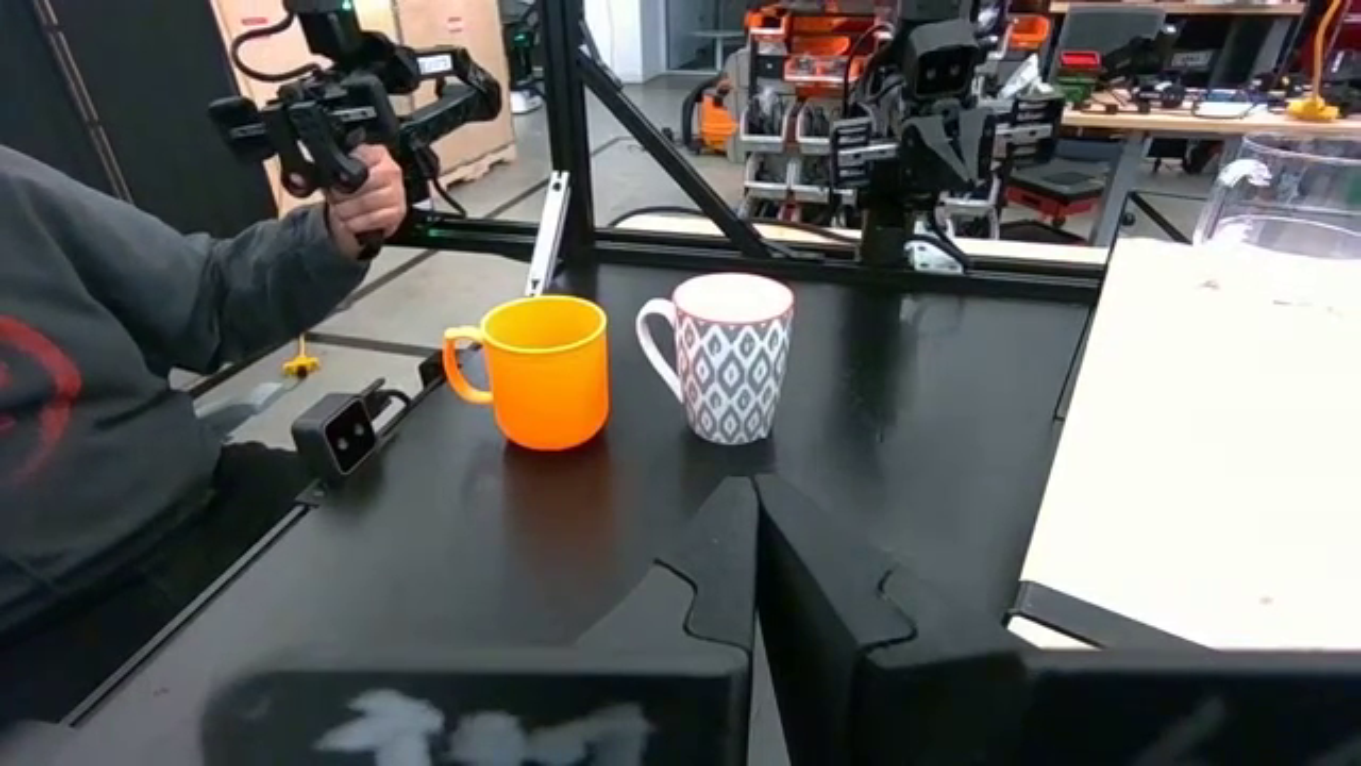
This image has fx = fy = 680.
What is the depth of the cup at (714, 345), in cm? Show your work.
Physical span: about 11.9 cm
Opposite edges: (714, 275), (714, 441)
Apparent span = 441 - 275 = 166 px
Distance from the camera = focal length * physical span / apparent span = 680 * 11.9 / 166 = 48.7 cm
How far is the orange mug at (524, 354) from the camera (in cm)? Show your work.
Physical span: about 10.7 cm
Opposite edges: (523, 299), (528, 448)
Apparent span = sqrt((528 - 523)^2 + (448 - 299)^2) = 149 px
Distance from the camera = focal length * physical span / apparent span = 680 * 10.7 / 149 = 48.8 cm
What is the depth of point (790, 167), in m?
2.118
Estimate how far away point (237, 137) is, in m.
0.517
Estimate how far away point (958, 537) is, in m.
0.414
